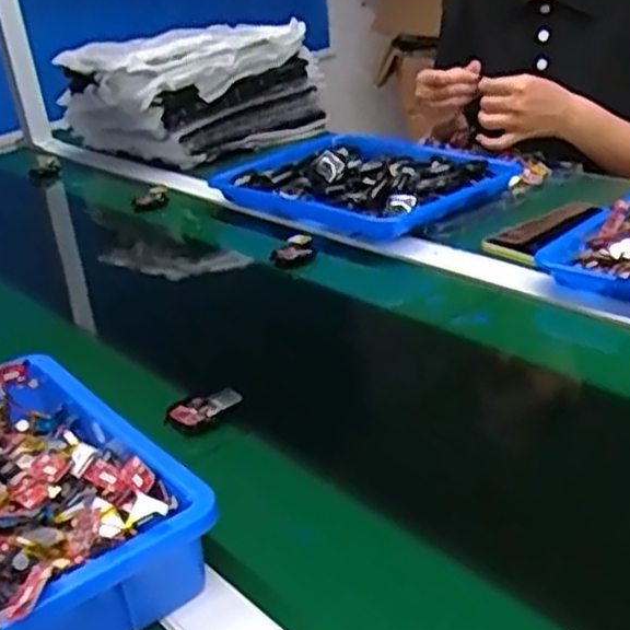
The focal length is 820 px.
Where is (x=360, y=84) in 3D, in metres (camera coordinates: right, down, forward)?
(0.132, -0.670, 2.387)

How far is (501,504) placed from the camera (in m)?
1.27

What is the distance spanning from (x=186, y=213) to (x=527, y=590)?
787 mm

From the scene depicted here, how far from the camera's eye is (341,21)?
230.9 cm

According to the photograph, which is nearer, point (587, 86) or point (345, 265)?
point (345, 265)

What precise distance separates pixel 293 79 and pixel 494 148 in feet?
1.24

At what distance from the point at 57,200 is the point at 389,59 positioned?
4.188ft

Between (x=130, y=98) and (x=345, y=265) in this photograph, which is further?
(x=130, y=98)

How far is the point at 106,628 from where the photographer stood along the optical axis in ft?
1.33

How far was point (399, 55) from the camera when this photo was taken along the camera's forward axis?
2.31 metres

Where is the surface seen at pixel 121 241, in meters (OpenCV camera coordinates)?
(-0.307, -0.117, 1.302)

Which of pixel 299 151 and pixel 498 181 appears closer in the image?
pixel 498 181

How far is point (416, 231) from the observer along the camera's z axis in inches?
33.34

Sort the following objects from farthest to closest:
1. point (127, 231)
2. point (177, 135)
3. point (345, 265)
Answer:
1. point (127, 231)
2. point (177, 135)
3. point (345, 265)

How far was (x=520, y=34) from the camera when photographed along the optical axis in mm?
1057

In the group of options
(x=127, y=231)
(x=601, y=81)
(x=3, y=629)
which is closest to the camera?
(x=3, y=629)

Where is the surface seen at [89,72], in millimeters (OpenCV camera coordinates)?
(-324, -348, 1177)

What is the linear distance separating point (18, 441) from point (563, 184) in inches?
27.53

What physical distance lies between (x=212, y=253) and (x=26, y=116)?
1.382 feet

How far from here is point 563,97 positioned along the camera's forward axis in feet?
3.20

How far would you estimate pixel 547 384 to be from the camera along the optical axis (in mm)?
1205

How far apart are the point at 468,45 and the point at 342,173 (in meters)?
0.31

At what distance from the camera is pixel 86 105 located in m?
1.23
